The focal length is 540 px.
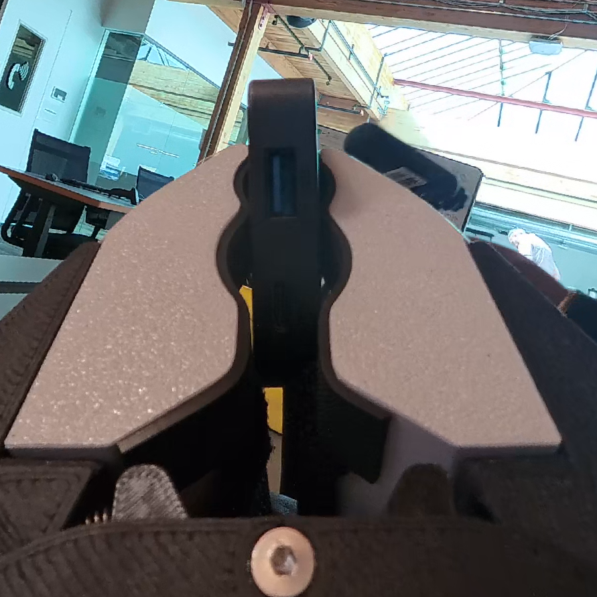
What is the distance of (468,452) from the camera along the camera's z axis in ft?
0.222

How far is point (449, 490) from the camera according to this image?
64 mm

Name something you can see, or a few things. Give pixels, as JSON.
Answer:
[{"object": "tall glazed wall", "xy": [537, 105]}]

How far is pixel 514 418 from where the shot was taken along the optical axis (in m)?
0.071

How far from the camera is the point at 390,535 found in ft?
0.187

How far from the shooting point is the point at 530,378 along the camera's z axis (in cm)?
7.5

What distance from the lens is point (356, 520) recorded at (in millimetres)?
58
